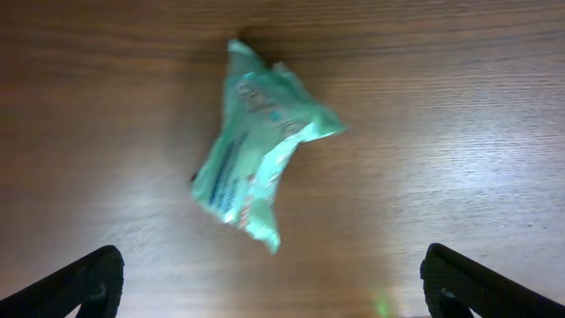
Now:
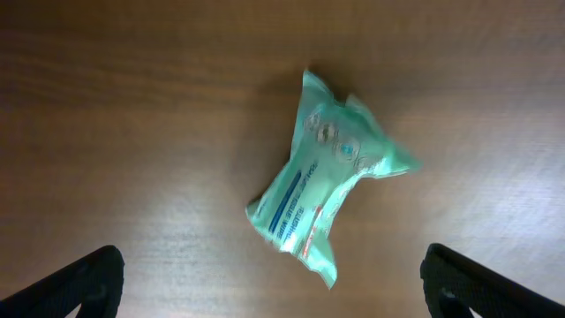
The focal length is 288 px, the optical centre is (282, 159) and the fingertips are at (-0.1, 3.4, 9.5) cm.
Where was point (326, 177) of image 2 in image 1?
[256, 146]
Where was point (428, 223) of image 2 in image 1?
[367, 184]
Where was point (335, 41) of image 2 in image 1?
[259, 5]
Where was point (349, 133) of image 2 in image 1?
[277, 101]
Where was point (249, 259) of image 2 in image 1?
[197, 234]
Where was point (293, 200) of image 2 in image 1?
[228, 172]
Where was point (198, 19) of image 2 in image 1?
out of view
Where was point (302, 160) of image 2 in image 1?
[234, 130]
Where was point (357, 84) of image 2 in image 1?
[286, 49]
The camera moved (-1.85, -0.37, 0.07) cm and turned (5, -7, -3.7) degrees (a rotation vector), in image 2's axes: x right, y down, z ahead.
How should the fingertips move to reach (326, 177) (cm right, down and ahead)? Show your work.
In image 1: (256, 146)
Lens distortion: small
With the camera's turn undone = (256, 146) rotated by (-5, 7, 3.7) degrees = (291, 171)
Parallax in x = 291 − 326 = -35 px
Pixels from centre = 291 − 282 = 9 px
Depth = (focal length × move right − pixels from centre × move ahead) / parallax = (288 × (-1.85) − 9 × 0.07) / (-35) = (-532.8 − 0.63) / (-35) = -533.43 / (-35) = 15.2 cm
Right of the camera = (x − centre x) × depth / focal length = (326 − 282) × 15.2 / 288 = 2.3 cm
Down from the camera = (y − centre y) × depth / focal length = (177 − 159) × 15.2 / 288 = 0.9 cm
From the fingertips = (right, down, depth) − fingertips = (2.3, 0.9, 15.2) − (-0.1, 3.4, 9.5) = (2.4, -2.5, 5.7) cm
Would the fingertips close on that exact spot? no
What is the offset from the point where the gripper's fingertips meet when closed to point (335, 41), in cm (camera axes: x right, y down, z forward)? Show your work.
In image 1: (259, 5)
Lens distortion: small
With the camera's turn undone = (259, 5) rotated by (-5, 7, 3.7) degrees = (303, 36)
Parallax in x = 303 − 335 = -32 px
Pixels from centre = 303 − 282 = 21 px
Depth = (focal length × move right − pixels from centre × move ahead) / parallax = (288 × (-1.85) − 21 × 0.07) / (-32) = (-532.8 − 1.47) / (-32) = -534.27 / (-32) = 16.7 cm
Right of the camera = (x − centre x) × depth / focal length = (335 − 282) × 16.7 / 288 = 3.1 cm
Down from the camera = (y − centre y) × depth / focal length = (41 − 159) × 16.7 / 288 = -6.8 cm
From the fingertips = (right, down, depth) − fingertips = (3.1, -6.8, 16.7) − (-0.1, 3.4, 9.5) = (3.2, -10.2, 7.2) cm
Would the fingertips close on that exact spot? no
